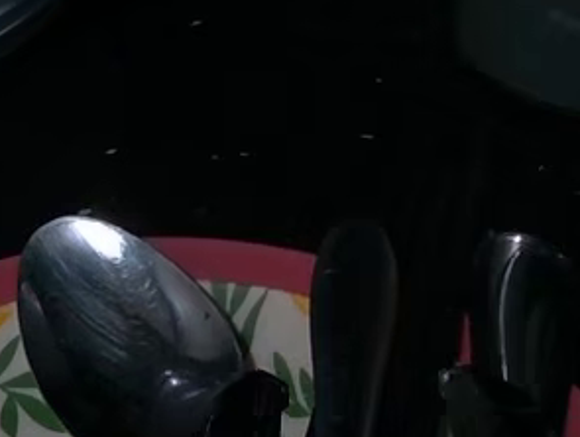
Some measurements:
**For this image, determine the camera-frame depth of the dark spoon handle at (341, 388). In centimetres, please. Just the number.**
14.2

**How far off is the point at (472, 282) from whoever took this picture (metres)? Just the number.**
0.170

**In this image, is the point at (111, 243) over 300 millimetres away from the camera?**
no

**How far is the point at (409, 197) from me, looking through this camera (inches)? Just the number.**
8.9

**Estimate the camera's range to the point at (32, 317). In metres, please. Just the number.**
0.173

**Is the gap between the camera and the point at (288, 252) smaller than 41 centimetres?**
yes

